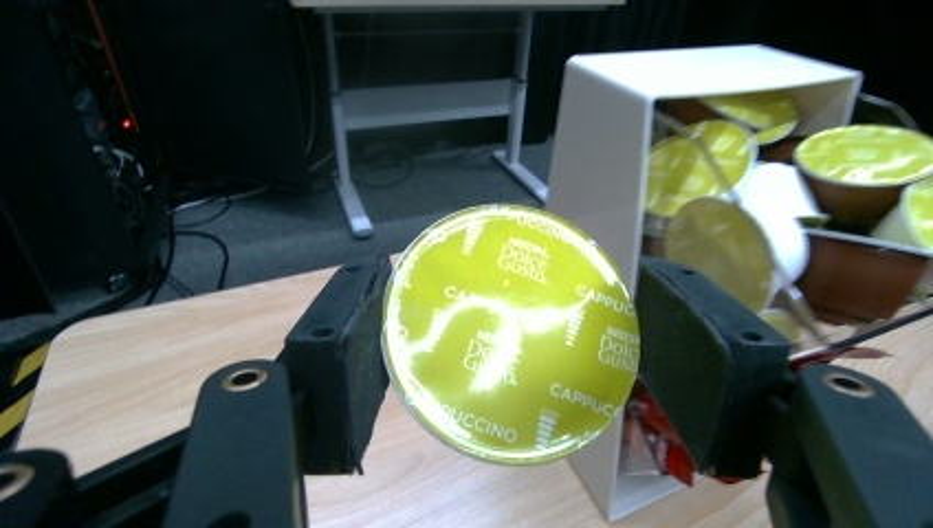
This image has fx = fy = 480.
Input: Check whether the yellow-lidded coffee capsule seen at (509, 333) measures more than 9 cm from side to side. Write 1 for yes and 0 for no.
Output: 0
